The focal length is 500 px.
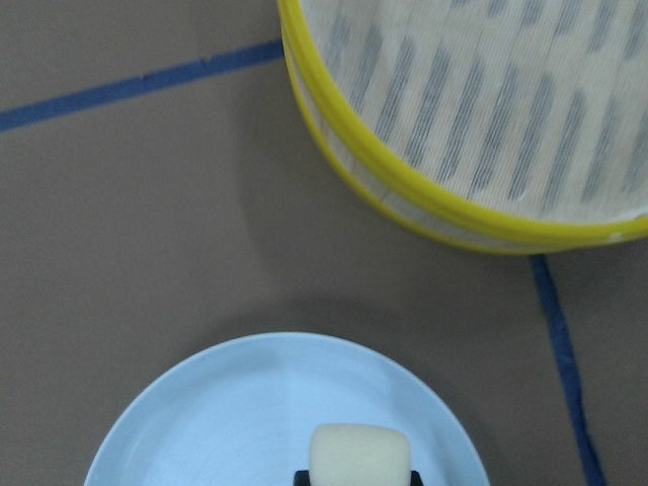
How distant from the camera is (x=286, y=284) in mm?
246

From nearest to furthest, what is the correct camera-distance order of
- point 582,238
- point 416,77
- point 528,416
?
point 582,238, point 416,77, point 528,416

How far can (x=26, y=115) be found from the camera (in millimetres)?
254

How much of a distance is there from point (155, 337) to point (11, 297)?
77mm

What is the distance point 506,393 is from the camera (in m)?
0.240

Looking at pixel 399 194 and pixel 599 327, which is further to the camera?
pixel 599 327

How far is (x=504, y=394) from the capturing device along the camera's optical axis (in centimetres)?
24.0

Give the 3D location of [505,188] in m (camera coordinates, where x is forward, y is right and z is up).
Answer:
(0.212, 0.059, 0.023)

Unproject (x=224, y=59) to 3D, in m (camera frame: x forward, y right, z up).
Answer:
(0.254, -0.074, 0.095)

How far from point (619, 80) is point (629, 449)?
0.570 feet

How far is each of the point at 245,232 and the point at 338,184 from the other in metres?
0.052

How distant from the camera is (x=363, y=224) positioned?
24.8 cm

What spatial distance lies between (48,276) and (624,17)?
0.992 feet

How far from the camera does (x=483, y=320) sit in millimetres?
242

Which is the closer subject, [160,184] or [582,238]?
[582,238]

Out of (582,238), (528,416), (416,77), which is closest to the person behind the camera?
(582,238)

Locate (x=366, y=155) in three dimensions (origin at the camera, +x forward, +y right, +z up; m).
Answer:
(0.177, -0.001, 0.031)

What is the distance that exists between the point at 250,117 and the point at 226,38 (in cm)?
4.3

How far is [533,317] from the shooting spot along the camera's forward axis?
0.243m

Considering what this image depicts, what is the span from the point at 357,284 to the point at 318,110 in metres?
0.093

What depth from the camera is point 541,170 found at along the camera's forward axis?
0.214 m

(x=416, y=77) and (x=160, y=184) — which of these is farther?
(x=160, y=184)

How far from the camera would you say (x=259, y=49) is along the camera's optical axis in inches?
10.03
